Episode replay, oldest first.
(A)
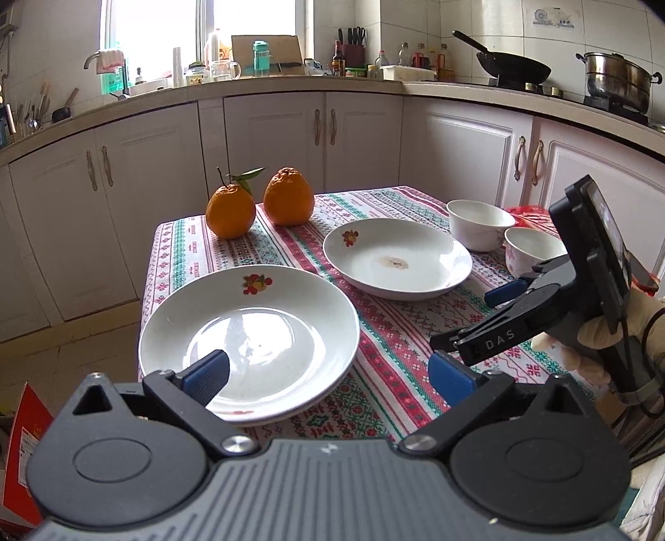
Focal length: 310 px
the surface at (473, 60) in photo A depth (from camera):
116.8cm
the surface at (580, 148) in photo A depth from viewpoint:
57.8cm
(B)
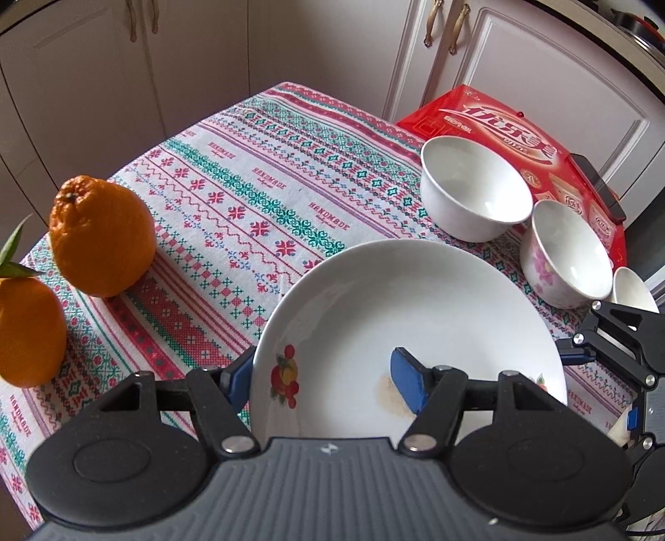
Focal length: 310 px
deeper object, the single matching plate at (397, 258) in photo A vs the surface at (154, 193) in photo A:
the surface at (154, 193) in photo A
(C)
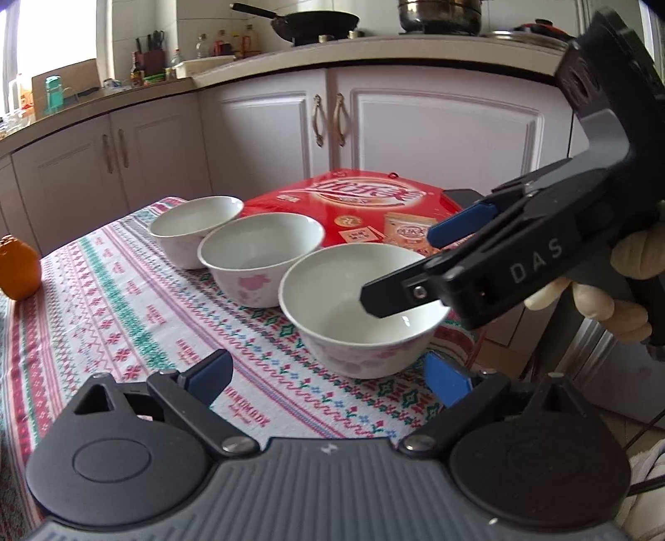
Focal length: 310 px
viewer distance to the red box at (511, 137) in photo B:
41.1cm
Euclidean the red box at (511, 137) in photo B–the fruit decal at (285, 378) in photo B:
51.0cm
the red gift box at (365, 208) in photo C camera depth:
47.1cm
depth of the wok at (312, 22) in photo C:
73.5cm
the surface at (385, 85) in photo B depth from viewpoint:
69.9cm
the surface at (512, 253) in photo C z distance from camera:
7.9cm
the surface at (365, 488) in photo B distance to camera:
4.9cm
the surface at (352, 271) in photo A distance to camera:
37.3cm
